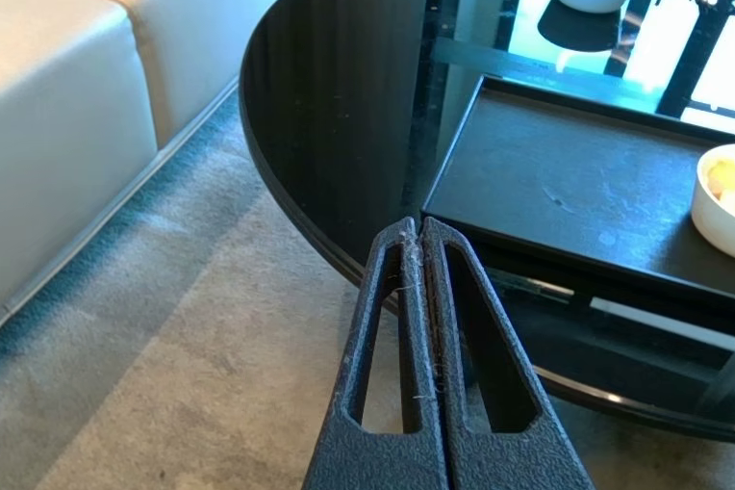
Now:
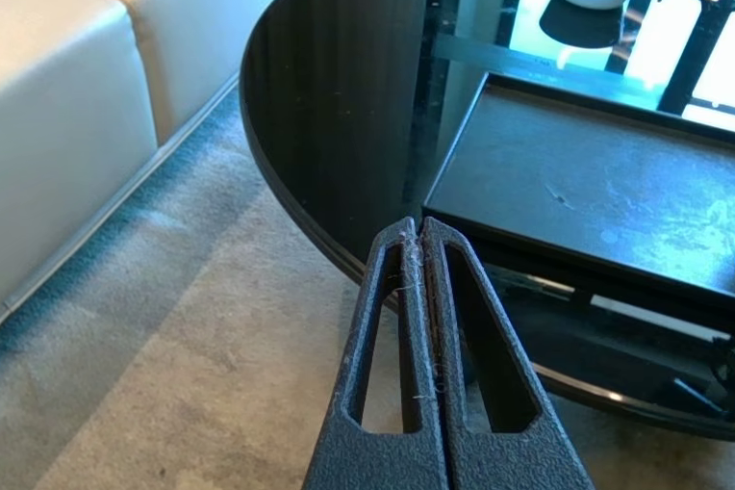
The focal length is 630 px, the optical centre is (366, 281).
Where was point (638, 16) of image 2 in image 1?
[636, 20]
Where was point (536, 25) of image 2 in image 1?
[534, 29]
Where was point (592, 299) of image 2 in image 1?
[591, 302]
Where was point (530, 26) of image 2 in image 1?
[529, 30]
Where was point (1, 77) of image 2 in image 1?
[2, 81]
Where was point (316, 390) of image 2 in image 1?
[315, 392]
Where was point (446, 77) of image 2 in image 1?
[446, 81]
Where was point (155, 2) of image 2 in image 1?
[155, 6]
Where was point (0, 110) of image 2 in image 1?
[1, 113]
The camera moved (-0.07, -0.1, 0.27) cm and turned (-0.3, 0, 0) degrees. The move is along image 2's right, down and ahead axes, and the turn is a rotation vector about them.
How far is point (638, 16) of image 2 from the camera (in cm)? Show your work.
In image 1: (636, 20)
Lens distortion: small
With the camera's turn undone = (636, 20) rotated by (0.3, 0, 0) degrees = (637, 16)
Shift in x = 637 - 638 = -1 px, too small to triangulate
Depth by eye: about 86.0 cm
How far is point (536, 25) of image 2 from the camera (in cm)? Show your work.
In image 1: (534, 29)
Lens distortion: small
With the camera's turn undone = (534, 29) rotated by (0.3, 0, 0) degrees = (534, 25)
Shift in x = 534 - 536 = -2 px, too small to triangulate
Depth by eye: about 82.5 cm
